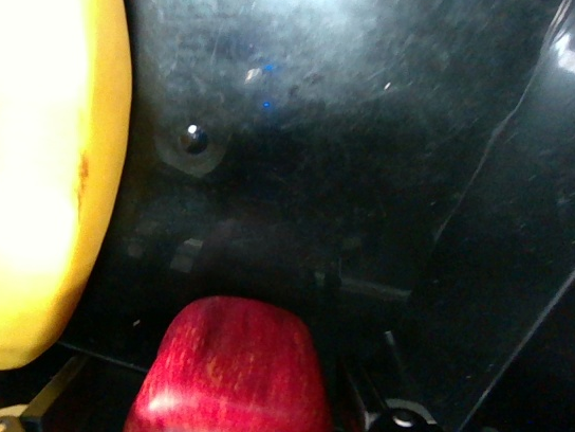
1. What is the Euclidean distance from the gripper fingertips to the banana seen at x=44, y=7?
About 134 mm.
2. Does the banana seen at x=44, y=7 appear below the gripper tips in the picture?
No.
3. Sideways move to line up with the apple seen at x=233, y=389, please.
7 mm to the right.
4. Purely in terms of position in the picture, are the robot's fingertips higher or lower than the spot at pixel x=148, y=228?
Lower.
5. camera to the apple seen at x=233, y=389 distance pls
About 114 mm.
